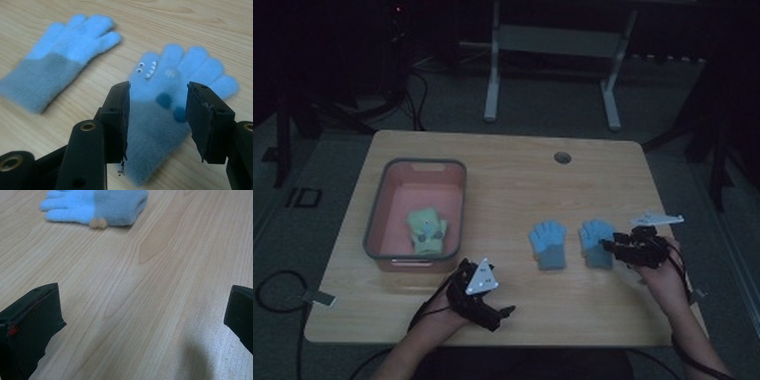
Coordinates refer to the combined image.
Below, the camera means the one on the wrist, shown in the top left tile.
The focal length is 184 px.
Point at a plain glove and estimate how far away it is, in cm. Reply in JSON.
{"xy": [52, 58], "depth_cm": 18.1}
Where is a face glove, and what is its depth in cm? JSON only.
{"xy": [173, 89], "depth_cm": 16.4}
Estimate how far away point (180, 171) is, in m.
0.14
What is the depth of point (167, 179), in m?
0.13
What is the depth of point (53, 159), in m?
0.06
